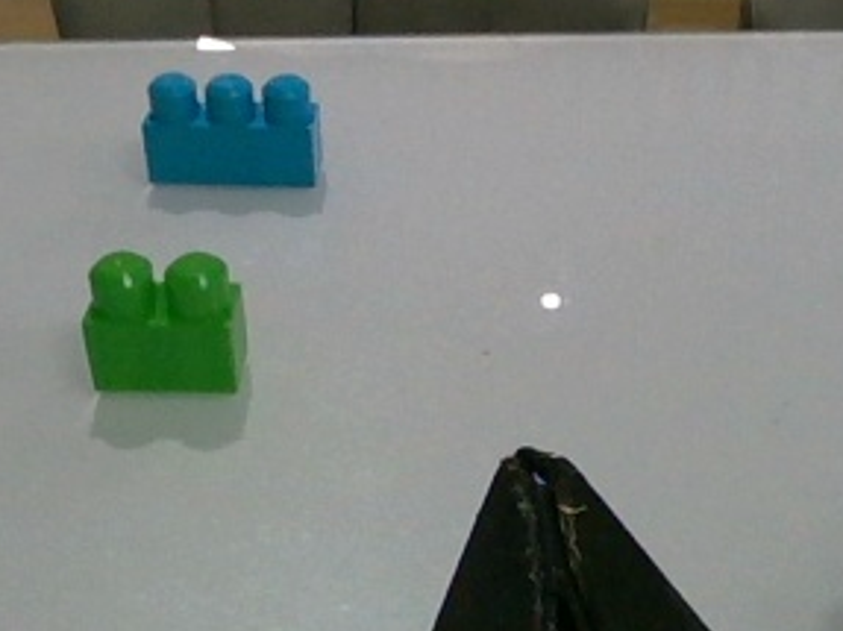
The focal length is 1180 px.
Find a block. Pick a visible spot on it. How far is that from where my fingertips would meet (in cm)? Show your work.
Where the fingertips would meet: at (504, 454), depth ≈ 10.2 cm
Block: at (227, 139), depth ≈ 65.0 cm
Forward = object depth - fingertip depth = 65.0 - 10.2 = 54.8 cm
Right of the fingertips ≈ -10.5 cm
Down from the fingertips ≈ -5.9 cm
Distance = √(forward² + right² + down²) = √(54.8² + (-10.5)² + (-5.9)²) = 56.1 cm
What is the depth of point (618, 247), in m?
0.617
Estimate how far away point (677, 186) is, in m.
0.669
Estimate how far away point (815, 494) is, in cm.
46.5
